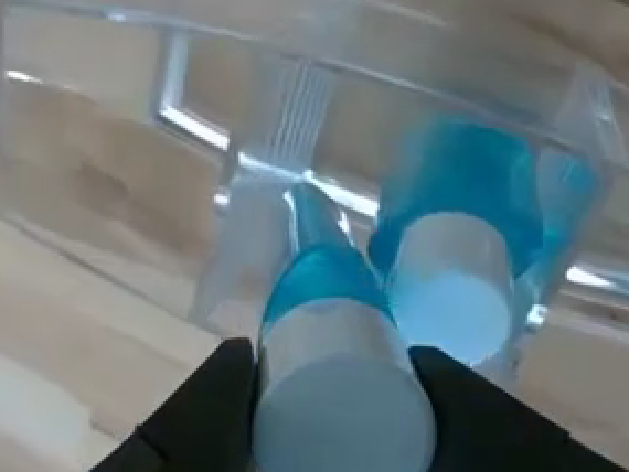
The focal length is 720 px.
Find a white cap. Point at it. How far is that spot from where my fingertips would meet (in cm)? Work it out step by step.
Where the fingertips would meet: pixel (331, 376), depth ≈ 11.0 cm
White cap: pixel (446, 283), depth ≈ 15.4 cm
Forward = object depth - fingertip depth = 15.4 - 11.0 = 4.4 cm
Right of the fingertips ≈ 2.9 cm
Down from the fingertips ≈ -1.2 cm
Distance = √(forward² + right² + down²) = √(4.4² + 2.9² + (-1.2)²) = 5.4 cm
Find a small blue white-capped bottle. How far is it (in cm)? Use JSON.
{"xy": [343, 417], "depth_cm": 8.1}
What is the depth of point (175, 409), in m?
0.082
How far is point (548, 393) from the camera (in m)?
0.205
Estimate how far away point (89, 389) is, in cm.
29.1
